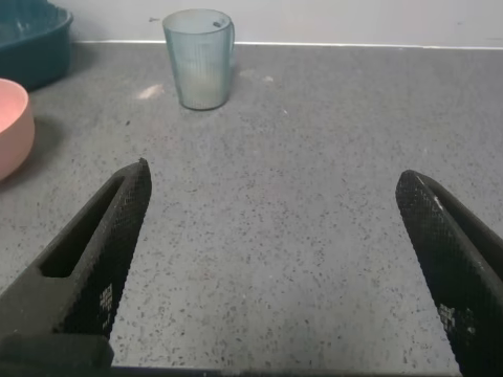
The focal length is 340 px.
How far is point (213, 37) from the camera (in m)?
0.401
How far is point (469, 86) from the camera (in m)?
0.529
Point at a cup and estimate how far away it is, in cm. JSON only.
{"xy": [197, 76], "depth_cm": 43.3}
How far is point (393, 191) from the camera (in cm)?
36.7
